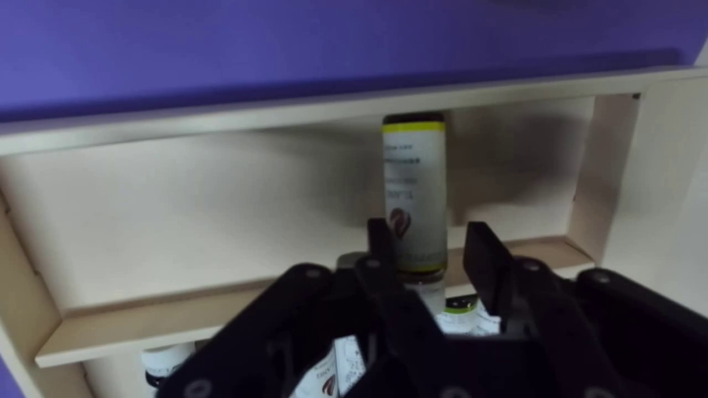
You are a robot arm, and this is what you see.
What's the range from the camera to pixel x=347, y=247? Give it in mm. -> Close to 191 mm.
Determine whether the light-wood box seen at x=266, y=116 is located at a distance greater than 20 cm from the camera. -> no
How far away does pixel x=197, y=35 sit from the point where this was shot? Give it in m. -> Approximately 0.144 m.
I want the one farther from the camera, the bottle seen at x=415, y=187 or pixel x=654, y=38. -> My answer is pixel x=654, y=38.
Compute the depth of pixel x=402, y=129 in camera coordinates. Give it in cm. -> That's 14.7 cm.
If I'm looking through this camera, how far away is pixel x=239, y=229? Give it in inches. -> Its depth is about 7.0 in.
